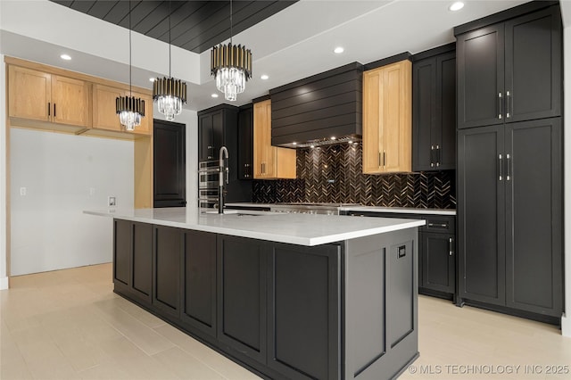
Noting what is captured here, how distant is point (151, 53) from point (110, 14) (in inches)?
25.5

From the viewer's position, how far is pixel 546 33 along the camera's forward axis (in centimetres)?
273

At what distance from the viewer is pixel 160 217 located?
2725 mm

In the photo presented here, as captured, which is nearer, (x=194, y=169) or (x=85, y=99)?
(x=85, y=99)

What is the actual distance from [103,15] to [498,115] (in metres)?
4.21

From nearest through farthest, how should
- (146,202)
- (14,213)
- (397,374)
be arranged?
(397,374), (14,213), (146,202)

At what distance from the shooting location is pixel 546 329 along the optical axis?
8.71 feet

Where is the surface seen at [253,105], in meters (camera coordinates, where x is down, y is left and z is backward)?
(-1.44, 0.54, -5.66)

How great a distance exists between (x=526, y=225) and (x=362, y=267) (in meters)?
1.98

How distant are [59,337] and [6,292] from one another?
182cm

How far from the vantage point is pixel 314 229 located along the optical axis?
1.74 m

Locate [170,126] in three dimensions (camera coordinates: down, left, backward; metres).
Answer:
(-1.15, 2.07, -6.00)

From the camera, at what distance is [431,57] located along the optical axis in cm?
367

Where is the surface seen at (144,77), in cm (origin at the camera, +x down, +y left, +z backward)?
(-154, 193, -453)

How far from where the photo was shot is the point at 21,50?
3.67m

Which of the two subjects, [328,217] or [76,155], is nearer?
[328,217]

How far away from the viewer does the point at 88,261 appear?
511 centimetres

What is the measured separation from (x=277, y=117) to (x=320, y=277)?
3.77 m

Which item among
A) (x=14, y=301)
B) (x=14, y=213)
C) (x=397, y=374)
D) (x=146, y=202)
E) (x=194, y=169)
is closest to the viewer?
(x=397, y=374)

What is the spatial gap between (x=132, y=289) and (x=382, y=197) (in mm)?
3160

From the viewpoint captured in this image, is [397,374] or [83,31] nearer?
[397,374]

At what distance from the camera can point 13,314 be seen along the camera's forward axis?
299 cm

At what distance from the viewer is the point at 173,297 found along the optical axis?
8.86 ft
